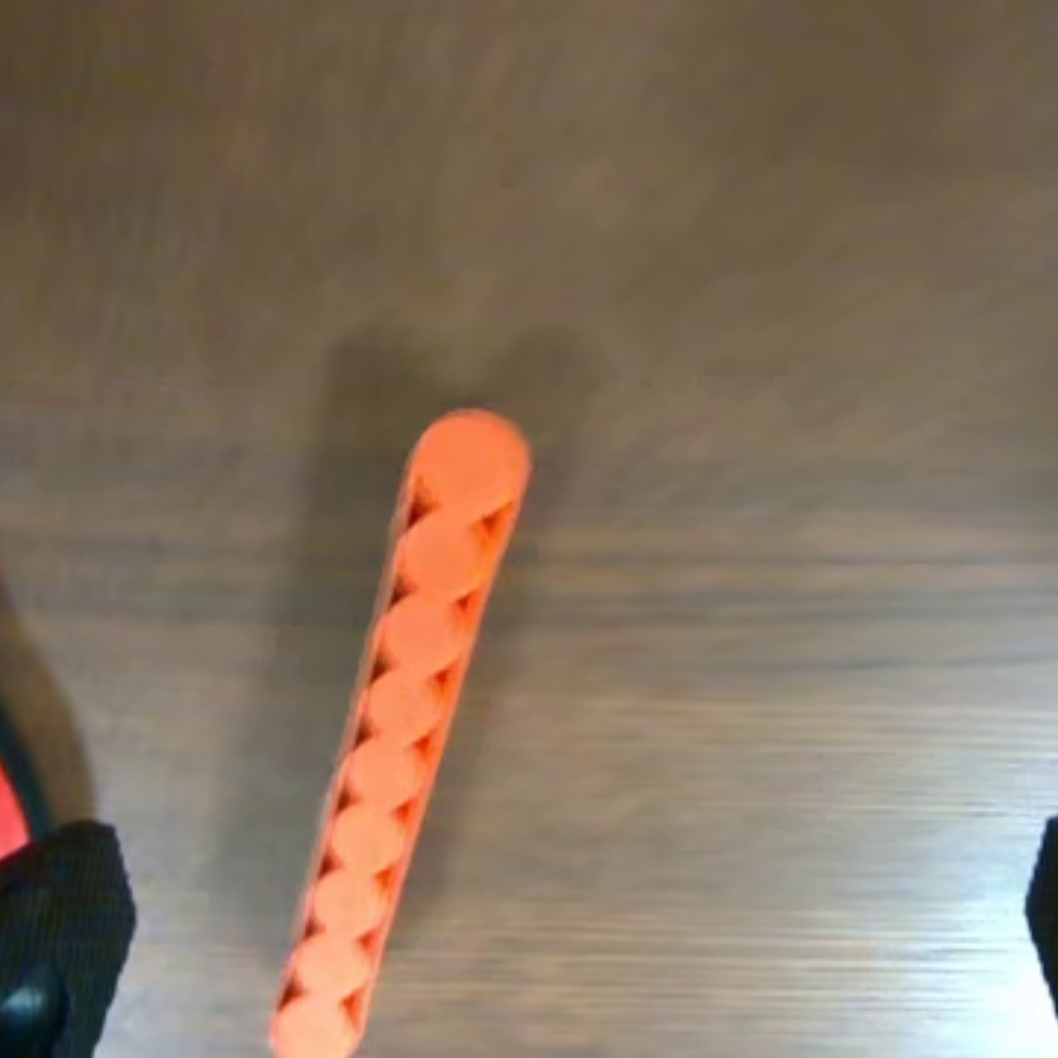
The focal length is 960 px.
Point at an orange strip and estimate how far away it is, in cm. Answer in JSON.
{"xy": [471, 465], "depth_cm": 16.1}
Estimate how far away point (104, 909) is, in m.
0.091
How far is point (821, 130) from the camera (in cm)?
18.0
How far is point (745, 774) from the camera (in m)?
0.193
